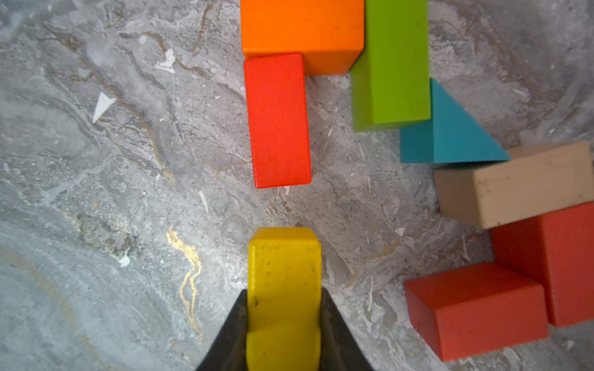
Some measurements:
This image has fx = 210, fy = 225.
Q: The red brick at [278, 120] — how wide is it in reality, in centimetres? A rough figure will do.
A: About 3 cm.
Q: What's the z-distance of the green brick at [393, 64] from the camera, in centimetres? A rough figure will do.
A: About 10 cm.
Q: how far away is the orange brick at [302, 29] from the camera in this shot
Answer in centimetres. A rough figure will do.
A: About 10 cm.
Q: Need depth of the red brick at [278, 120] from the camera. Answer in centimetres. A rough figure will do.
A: About 10 cm.
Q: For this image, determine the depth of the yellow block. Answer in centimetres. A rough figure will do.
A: About 7 cm.
